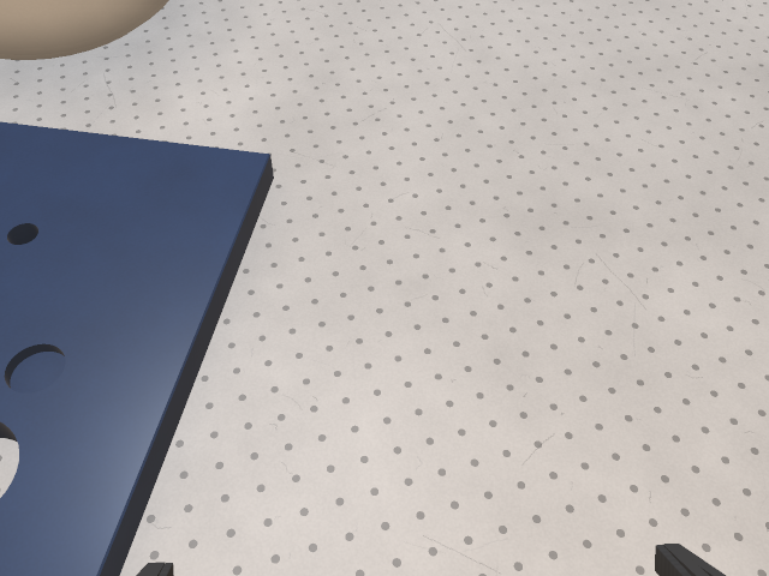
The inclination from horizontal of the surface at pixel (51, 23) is 67°.
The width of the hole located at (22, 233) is 1 centimeter.
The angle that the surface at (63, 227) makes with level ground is 0°.
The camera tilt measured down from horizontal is 51°.
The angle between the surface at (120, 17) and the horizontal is 56°.
